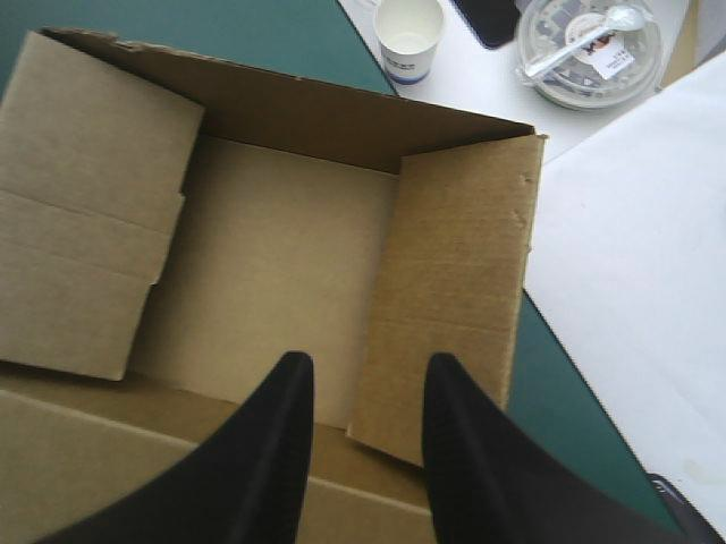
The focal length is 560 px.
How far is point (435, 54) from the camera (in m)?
0.527
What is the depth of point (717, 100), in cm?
47.3
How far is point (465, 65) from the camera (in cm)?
52.2
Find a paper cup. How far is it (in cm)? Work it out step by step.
Location: (410, 33)
Opposite edges: (378, 41), (438, 41)
Size in pixels = 438 - 378 = 60 px
Physical size: about 5.3 cm
Depth = focal length * physical size / size in pixels = 560 * 5.3 / 60 = 49.5 cm
